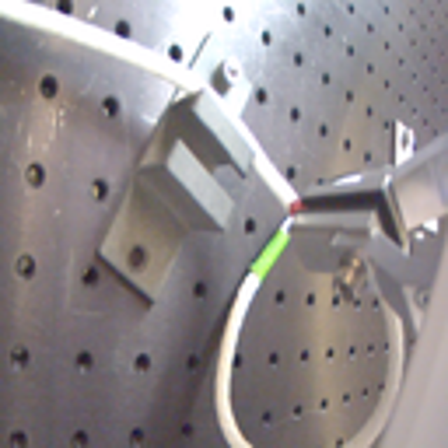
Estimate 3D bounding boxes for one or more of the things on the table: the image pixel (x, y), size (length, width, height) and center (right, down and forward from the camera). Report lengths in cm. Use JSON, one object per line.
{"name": "gray metal bracket", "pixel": [173, 194], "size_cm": [8.4, 2.8, 2.8], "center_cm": [-1.1, -1.9, 13.7]}

